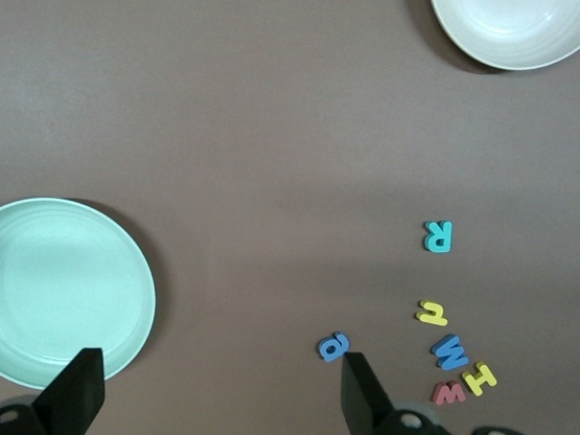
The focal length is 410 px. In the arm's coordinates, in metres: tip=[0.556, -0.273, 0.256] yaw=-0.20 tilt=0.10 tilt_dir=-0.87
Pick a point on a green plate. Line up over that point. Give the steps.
Green plate: at (51, 280)
Going straight down, the gripper lands at: (219, 240)
Offset right in the picture ≈ -0.172 m
Offset up in the picture ≈ -0.035 m
Picture right, in the arm's axes = (cos(yaw), sin(yaw)) = (cos(-0.20), sin(-0.20)) = (0.980, -0.199)
Picture up, in the arm's axes = (-sin(yaw), cos(yaw)) = (0.199, 0.980)
Move = offset right × picture right + offset up × picture up = -0.172 × (0.980, -0.199) + (-0.035) × (0.199, 0.980) = (-0.176, 0.000) m
Target = tip + move = (0.556, -0.273) + (-0.176, 0.000) = (0.380, -0.273) m
Distance to move = √((-0.176)² + 0.000²) = 0.176 m
Lined up before the move (within 0.02 m)? 0.176 ≥ 0.02, so no
